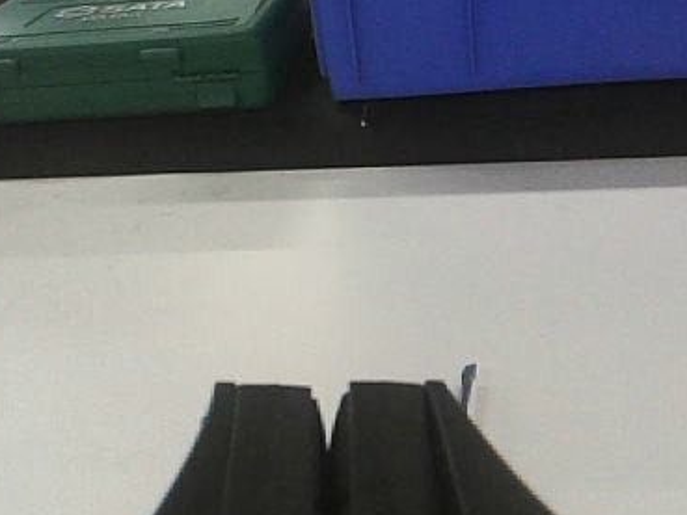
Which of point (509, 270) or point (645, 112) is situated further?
point (645, 112)

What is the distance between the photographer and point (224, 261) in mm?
652

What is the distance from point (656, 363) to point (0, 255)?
479 mm

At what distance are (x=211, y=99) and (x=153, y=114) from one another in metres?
0.060

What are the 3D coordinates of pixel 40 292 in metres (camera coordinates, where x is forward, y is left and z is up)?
(0.641, 0.211, -0.024)

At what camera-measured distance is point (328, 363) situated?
524 millimetres

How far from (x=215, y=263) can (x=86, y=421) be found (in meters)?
0.177

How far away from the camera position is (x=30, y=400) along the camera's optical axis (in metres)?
0.524

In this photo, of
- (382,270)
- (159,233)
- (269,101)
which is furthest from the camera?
(269,101)

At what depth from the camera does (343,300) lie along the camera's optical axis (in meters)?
0.584

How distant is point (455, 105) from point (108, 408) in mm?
418

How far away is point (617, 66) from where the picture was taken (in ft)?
2.470

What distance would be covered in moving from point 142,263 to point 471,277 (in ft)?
0.782

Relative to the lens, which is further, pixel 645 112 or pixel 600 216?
pixel 645 112

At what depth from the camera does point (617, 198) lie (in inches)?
26.36

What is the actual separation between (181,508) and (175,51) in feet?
2.465

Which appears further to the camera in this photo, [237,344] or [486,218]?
[486,218]

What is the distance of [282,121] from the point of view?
81.4cm

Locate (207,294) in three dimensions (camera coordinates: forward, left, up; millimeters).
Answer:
(611, 90, -25)

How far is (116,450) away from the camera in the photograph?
47.5 centimetres

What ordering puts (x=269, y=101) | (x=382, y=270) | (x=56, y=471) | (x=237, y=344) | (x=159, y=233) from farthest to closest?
1. (x=269, y=101)
2. (x=159, y=233)
3. (x=382, y=270)
4. (x=237, y=344)
5. (x=56, y=471)

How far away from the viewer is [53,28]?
87.5 centimetres

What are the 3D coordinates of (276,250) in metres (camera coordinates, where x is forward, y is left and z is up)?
(0.657, 0.048, 0.005)
